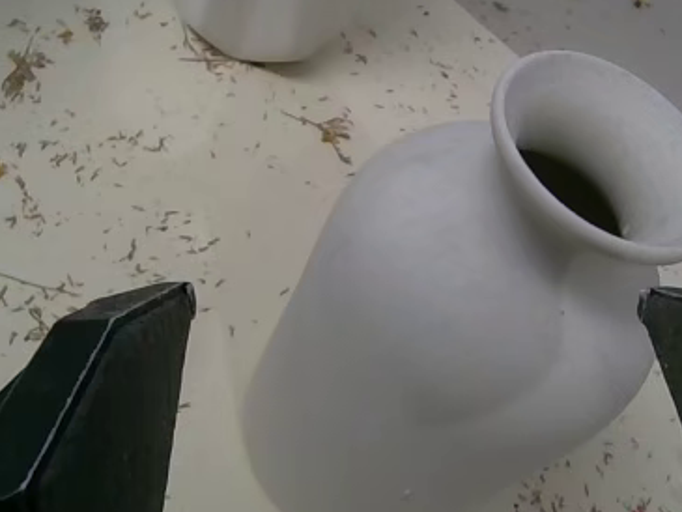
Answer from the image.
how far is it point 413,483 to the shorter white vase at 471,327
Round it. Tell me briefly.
Somewhere around 0.05 meters.
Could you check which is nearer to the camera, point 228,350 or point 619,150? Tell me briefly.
Point 619,150, I think.
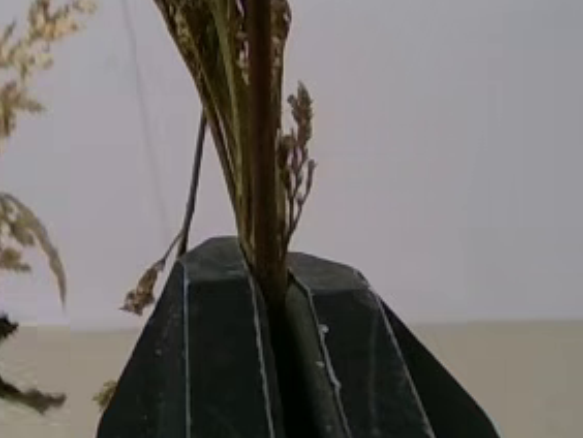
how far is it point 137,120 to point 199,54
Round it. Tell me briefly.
Somewhere around 0.64 meters.
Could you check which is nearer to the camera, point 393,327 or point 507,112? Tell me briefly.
Point 393,327, I think.
